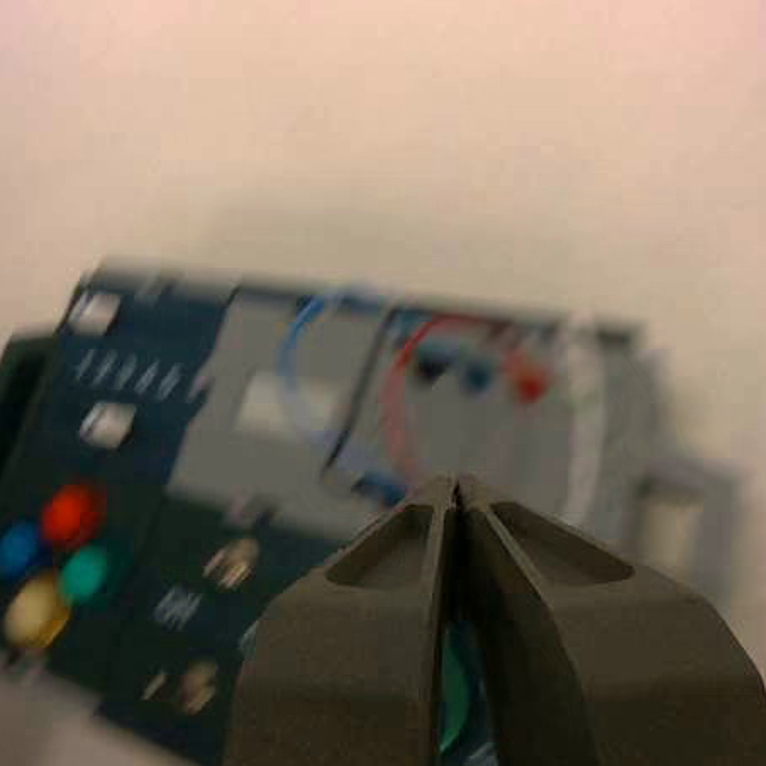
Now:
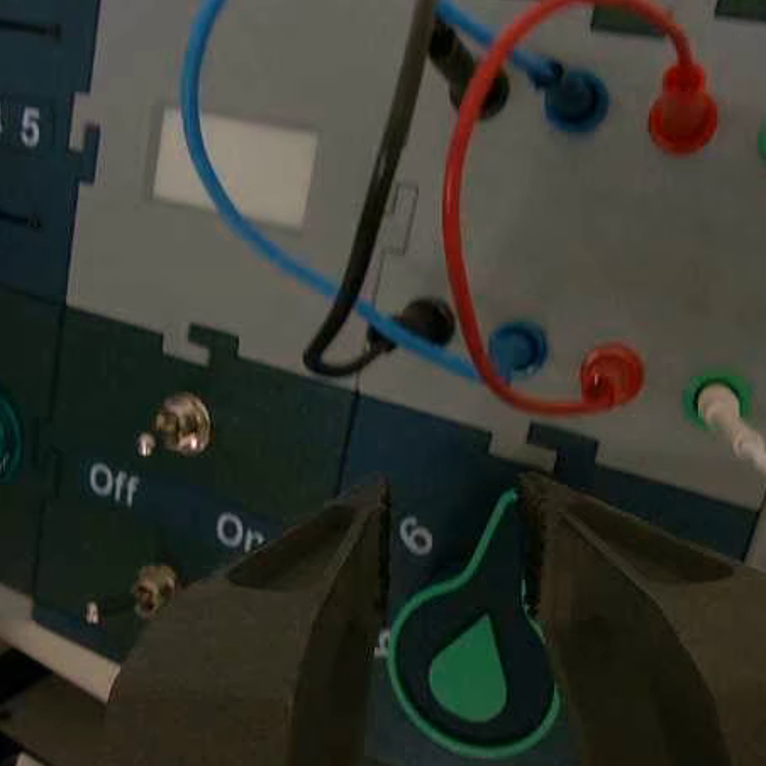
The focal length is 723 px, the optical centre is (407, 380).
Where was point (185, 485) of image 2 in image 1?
[228, 605]
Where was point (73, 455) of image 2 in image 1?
[148, 592]
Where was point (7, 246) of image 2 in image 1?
[137, 450]
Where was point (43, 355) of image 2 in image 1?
[146, 519]
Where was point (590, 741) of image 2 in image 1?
on the gripper
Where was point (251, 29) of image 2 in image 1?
[307, 336]
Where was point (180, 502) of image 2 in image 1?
[223, 617]
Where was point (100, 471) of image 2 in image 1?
[170, 598]
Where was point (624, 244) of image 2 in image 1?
[500, 450]
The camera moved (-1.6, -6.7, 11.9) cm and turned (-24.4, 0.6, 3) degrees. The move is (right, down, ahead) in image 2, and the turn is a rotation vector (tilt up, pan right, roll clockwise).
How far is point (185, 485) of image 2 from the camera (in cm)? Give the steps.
Same point in image 1: (228, 605)
Lens distortion: small
Corrected for the turn = (228, 605) rotated by (24.4, -0.6, -3) degrees = (231, 299)
Shift in y = 299 - 485 = -186 px
Pixels from centre = 299 - 380 = -81 px
Depth = (focal length * move down - pixels from centre * move ahead) / shift = (723 * (-6.7) - (-81) * 11.9) / (-186) = (-4844.1 - (-963.9)) / (-186) = -3880.2 / (-186) = 20.9 cm
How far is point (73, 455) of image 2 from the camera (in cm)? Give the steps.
Same point in image 1: (148, 592)
Lens distortion: small
Corrected for the turn = (148, 592) rotated by (24.4, -0.6, -3) degrees = (152, 291)
Shift in y = 291 - 455 = -164 px
Pixels from centre = 291 - 380 = -89 px
Depth = (focal length * move down - pixels from centre * move ahead) / shift = (723 * (-6.7) - (-89) * 11.9) / (-164) = (-4844.1 - (-1059.1)) / (-164) = -3785 / (-164) = 23.1 cm
